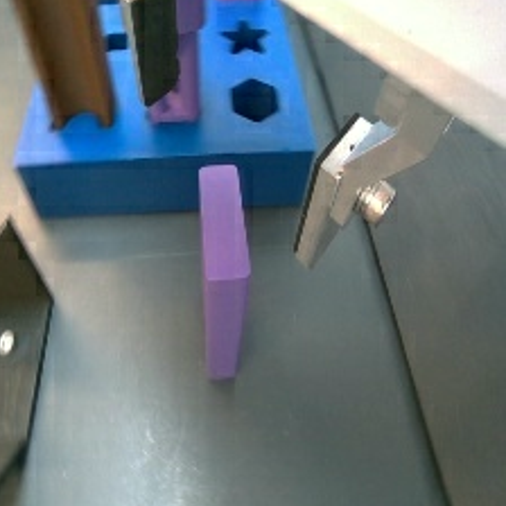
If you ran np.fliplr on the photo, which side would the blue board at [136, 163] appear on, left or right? right
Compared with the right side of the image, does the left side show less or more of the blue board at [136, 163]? more
